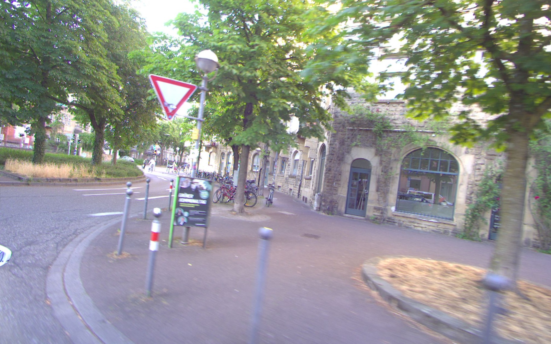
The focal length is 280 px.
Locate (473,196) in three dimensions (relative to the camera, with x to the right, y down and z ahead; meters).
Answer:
(7.76, 0.63, 11.16)

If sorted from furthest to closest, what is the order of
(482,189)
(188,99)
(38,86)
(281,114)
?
(38,86), (482,189), (281,114), (188,99)

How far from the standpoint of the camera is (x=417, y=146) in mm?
12067

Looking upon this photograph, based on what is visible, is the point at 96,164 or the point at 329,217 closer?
the point at 329,217

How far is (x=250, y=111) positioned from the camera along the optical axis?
9681mm

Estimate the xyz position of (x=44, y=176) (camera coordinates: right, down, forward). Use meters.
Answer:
(-9.70, -0.13, 11.84)

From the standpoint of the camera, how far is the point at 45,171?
1193 centimetres

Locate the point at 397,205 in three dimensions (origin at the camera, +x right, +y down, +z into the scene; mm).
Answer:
(5385, 1087, 12587)

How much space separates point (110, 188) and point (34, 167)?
114 inches

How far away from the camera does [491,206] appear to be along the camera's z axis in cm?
1016

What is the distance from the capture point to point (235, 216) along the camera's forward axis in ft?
30.3

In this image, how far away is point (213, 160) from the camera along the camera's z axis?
41510mm

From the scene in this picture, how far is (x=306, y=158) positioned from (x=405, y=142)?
8711 mm

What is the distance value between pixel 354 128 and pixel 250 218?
22.3ft

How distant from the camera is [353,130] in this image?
13.3m

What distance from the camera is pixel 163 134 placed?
255 feet

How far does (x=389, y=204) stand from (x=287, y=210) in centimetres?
451

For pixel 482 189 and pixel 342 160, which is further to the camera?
pixel 342 160

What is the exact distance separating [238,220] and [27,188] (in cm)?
809

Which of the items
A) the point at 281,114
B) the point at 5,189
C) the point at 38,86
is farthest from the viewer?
the point at 38,86

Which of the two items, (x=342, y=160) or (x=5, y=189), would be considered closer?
(x=5, y=189)

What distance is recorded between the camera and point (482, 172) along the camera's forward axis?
36.2 feet

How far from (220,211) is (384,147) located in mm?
7737
